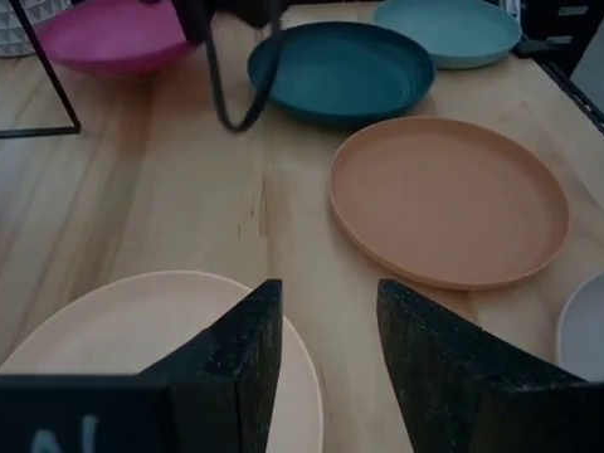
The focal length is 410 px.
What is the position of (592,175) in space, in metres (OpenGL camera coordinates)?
(0.255, 0.045, -0.356)

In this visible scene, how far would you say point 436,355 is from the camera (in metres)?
0.07

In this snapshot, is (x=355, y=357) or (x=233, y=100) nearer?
(x=355, y=357)

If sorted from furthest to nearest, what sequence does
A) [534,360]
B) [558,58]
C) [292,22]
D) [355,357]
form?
[292,22], [558,58], [355,357], [534,360]

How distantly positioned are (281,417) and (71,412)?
0.688 ft

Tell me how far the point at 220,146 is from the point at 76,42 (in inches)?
8.87

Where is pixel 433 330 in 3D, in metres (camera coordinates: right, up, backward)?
(0.024, -0.019, -0.075)

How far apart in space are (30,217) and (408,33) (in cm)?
47.4

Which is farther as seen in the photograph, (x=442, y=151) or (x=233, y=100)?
(x=233, y=100)

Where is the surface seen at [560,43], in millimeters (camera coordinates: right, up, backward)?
(422, 299, -664)

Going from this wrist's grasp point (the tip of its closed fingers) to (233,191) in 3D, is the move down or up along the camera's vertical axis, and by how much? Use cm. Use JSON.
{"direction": "up", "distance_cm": 4.9}

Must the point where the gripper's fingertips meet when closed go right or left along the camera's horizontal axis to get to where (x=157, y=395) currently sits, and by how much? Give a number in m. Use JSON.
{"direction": "left", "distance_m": 0.022}

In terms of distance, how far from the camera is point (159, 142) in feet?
1.28

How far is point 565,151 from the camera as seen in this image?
379 millimetres

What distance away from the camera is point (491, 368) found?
0.06 metres

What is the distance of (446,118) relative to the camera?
0.38 m

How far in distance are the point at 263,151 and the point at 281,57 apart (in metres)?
0.15

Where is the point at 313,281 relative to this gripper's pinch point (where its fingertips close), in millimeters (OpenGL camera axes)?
(-1, -18, -175)

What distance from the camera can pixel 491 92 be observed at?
0.45m

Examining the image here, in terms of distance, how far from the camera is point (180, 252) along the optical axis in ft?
0.99

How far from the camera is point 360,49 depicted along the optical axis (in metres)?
0.48

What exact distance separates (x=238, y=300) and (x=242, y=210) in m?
0.09

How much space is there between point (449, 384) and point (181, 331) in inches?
8.65

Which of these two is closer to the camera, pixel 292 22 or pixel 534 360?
pixel 534 360

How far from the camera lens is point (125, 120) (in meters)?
0.41

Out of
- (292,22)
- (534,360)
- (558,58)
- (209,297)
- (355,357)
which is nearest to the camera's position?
(534,360)

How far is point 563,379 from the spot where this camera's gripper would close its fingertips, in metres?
0.06
